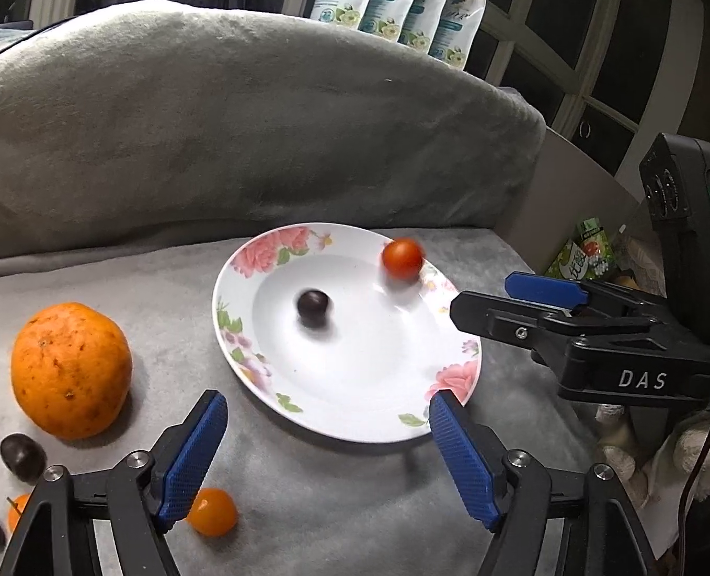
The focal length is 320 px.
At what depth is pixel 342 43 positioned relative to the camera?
0.191 meters

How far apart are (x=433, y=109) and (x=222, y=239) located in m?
0.229

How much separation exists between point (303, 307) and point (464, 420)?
13.4 centimetres

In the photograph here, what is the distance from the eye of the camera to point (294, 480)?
0.139 meters

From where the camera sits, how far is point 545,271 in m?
0.686

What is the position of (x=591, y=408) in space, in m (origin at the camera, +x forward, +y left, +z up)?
(0.229, -0.228, -0.108)

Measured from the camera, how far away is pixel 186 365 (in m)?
0.168

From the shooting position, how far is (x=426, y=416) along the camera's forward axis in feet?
0.527

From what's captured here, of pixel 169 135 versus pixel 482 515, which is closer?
pixel 482 515

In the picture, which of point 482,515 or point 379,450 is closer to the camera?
point 482,515

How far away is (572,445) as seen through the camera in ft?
0.636

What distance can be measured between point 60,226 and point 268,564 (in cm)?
26.9

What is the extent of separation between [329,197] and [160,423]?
0.757 feet

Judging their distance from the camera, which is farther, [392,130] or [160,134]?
[392,130]

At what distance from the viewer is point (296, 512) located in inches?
4.96

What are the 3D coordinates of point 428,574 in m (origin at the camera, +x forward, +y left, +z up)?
(0.111, -0.042, -0.144)

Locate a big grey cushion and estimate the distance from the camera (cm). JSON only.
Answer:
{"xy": [230, 129], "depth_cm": 19.3}

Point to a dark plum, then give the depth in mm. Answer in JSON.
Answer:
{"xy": [312, 307], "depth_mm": 204}

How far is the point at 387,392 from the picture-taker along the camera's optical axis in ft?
0.614

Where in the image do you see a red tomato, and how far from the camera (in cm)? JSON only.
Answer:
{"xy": [403, 258], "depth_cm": 23.5}
